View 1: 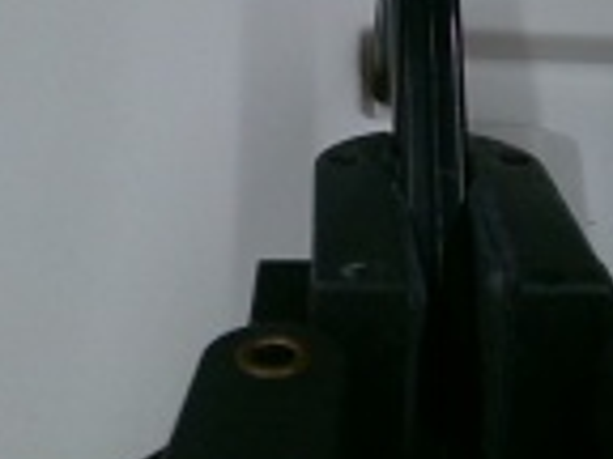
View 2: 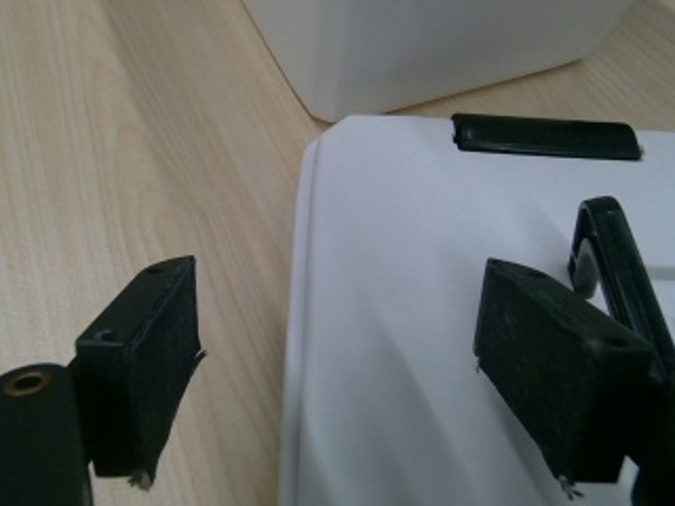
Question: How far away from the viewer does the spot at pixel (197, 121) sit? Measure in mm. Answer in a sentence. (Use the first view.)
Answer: That's 126 millimeters.

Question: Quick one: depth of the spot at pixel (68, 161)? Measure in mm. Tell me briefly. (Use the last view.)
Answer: Roughly 181 millimeters from the viewpoint.

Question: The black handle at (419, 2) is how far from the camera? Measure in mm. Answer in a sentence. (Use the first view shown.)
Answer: I'd estimate 102 millimeters.

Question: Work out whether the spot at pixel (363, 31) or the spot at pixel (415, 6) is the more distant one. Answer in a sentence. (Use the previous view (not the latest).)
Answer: The spot at pixel (363, 31) sits farther back.

